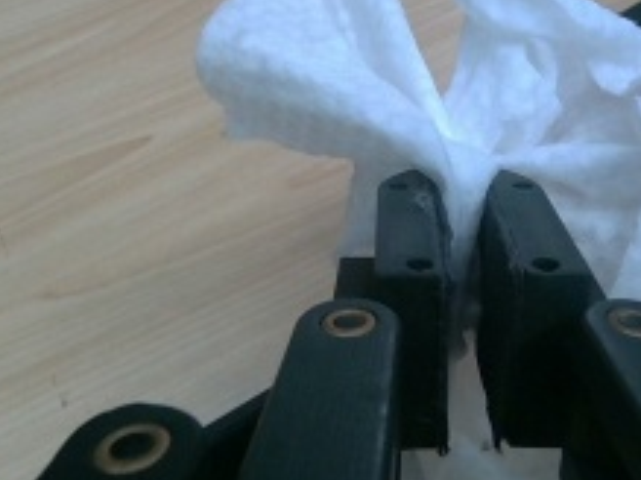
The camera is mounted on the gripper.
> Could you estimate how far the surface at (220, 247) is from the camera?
~227 mm
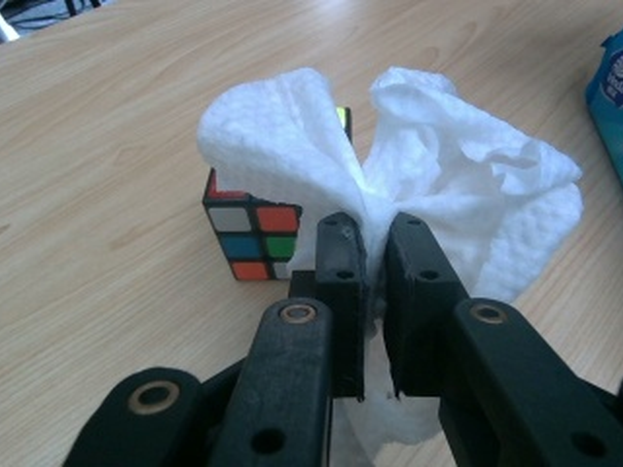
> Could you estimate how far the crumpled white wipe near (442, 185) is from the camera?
~95 mm
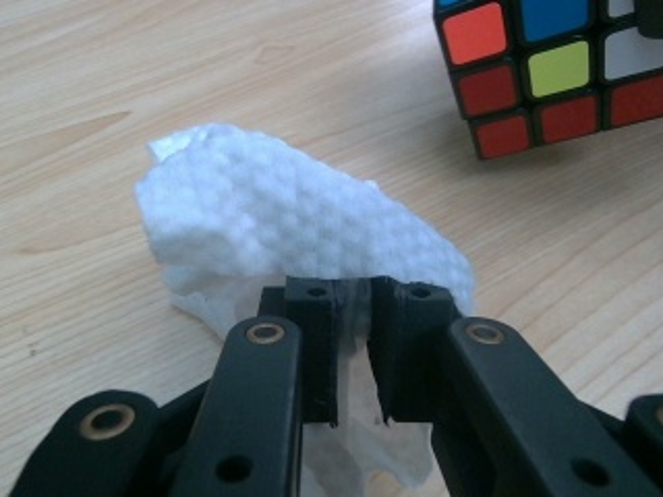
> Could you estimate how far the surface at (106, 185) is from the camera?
~168 mm
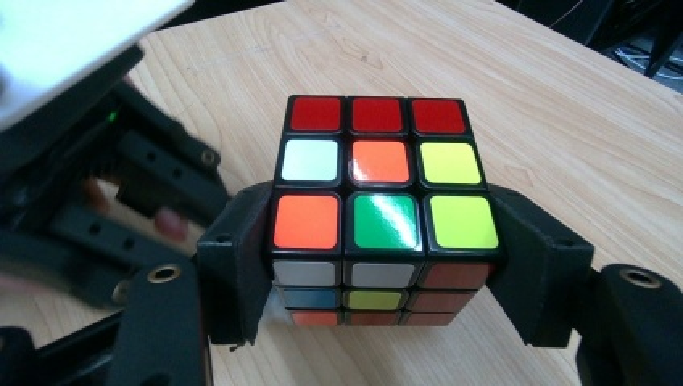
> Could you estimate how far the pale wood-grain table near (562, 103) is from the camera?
~277 mm
